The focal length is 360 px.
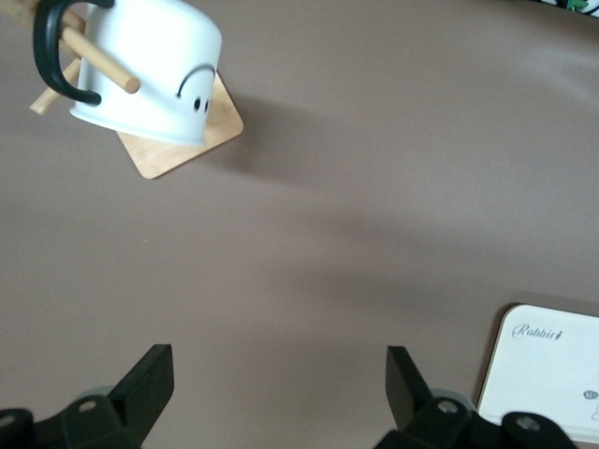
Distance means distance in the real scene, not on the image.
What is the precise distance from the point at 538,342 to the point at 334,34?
588 mm

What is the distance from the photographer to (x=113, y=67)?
19.0cm

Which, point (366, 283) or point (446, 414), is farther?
point (366, 283)

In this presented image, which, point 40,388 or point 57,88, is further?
point 40,388

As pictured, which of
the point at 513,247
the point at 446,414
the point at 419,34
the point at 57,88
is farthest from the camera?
the point at 513,247

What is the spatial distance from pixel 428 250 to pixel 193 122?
1.406 feet

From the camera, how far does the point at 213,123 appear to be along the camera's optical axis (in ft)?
1.658

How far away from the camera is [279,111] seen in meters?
0.519

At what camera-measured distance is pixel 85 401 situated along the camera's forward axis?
0.106 metres

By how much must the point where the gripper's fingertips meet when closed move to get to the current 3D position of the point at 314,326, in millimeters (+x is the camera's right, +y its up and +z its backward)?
(28, -92, -403)

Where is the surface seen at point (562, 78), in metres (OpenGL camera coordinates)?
(0.394, 0.228, -0.545)

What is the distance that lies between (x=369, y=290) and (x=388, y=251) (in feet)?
0.225

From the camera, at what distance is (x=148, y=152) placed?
1.652 feet

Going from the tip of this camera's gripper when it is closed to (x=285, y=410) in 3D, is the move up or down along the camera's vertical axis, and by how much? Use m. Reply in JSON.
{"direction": "down", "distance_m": 0.231}

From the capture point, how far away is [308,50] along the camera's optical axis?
511 mm

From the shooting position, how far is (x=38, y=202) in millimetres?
510

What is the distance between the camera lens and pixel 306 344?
0.570m

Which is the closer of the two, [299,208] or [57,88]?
[57,88]

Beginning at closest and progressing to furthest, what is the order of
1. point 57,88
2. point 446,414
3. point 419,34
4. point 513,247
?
point 446,414 → point 57,88 → point 419,34 → point 513,247

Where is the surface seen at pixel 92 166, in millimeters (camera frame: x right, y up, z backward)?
(-298, 87, -510)

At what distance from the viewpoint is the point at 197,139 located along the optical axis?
0.861 feet

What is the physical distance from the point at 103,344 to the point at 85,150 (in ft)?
0.946

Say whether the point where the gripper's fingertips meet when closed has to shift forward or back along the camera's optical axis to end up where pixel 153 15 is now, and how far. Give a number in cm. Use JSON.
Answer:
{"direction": "forward", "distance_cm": 5.1}

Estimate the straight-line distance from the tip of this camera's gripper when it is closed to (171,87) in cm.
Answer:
18.4

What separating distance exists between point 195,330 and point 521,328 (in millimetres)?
526

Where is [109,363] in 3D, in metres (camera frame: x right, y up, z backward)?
(-0.295, -0.206, -0.548)

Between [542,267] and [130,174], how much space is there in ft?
2.146
